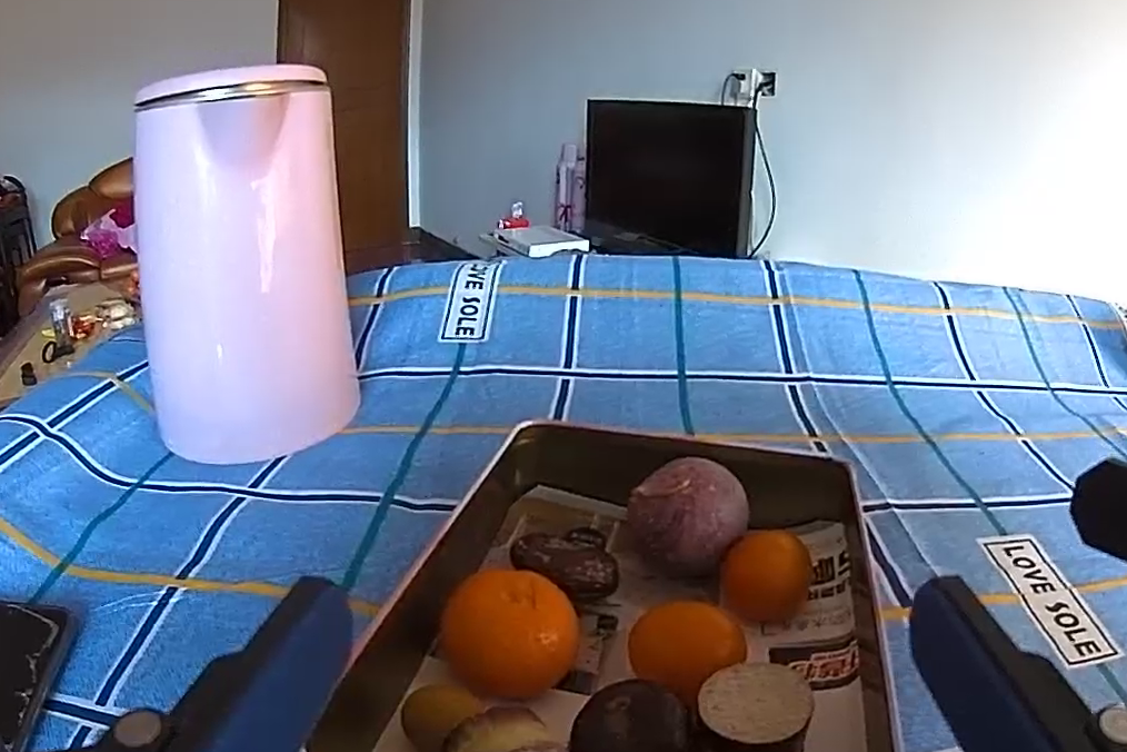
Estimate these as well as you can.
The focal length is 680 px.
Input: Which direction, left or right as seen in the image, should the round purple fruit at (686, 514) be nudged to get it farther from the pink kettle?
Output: Right
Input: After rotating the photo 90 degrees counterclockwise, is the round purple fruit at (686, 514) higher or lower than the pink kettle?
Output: Higher
